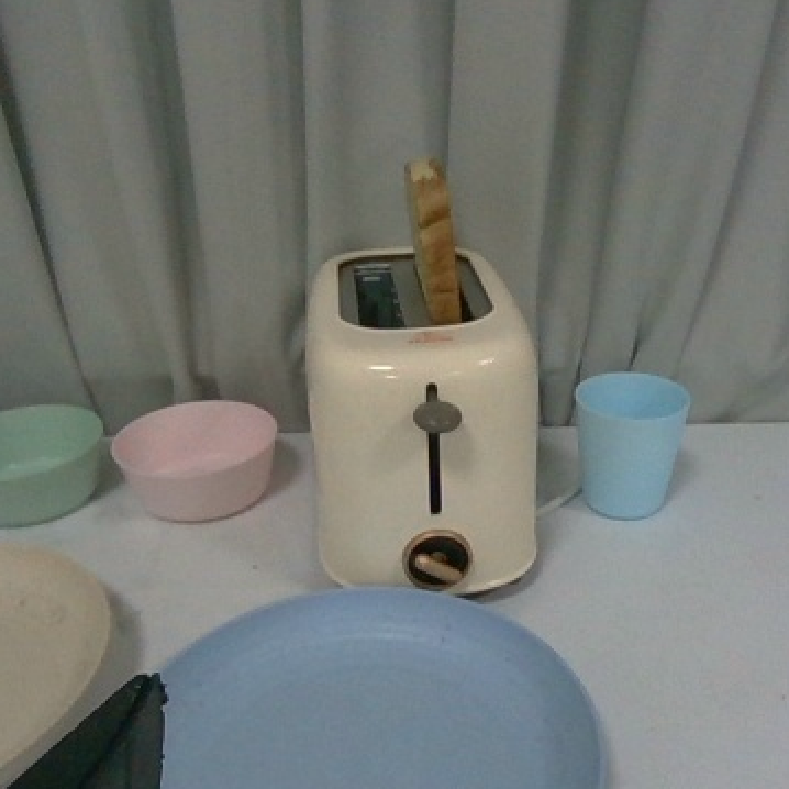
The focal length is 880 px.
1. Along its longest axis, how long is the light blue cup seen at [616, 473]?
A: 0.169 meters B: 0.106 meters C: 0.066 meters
B
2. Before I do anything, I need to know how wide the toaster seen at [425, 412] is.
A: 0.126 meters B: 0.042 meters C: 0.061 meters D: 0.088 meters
A
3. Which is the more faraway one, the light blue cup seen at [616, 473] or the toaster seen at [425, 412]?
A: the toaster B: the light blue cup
B
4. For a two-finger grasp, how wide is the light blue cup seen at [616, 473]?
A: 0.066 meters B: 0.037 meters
A
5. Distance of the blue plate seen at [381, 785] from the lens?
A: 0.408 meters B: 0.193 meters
A
